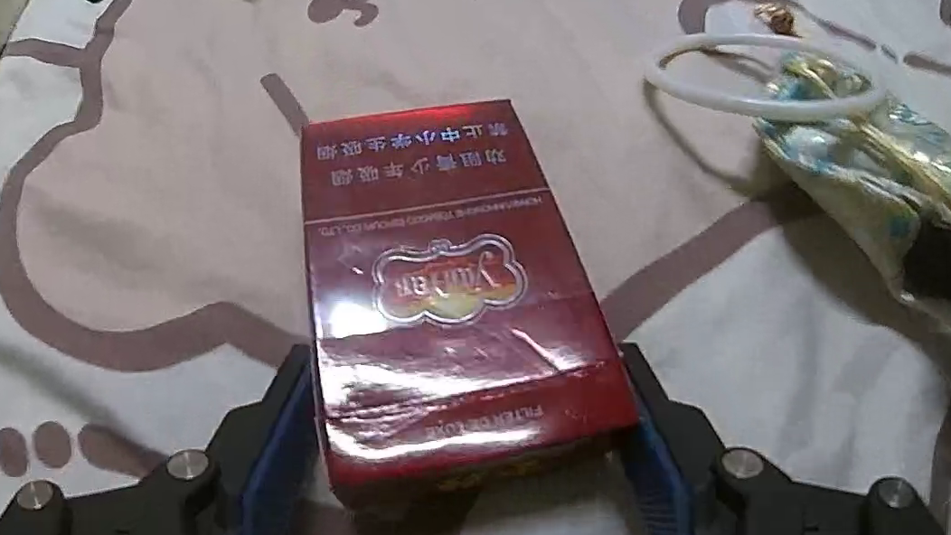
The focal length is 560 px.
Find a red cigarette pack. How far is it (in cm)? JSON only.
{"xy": [467, 355], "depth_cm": 9.5}
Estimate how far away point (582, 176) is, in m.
0.151
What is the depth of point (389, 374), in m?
0.092
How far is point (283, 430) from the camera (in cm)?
8.6
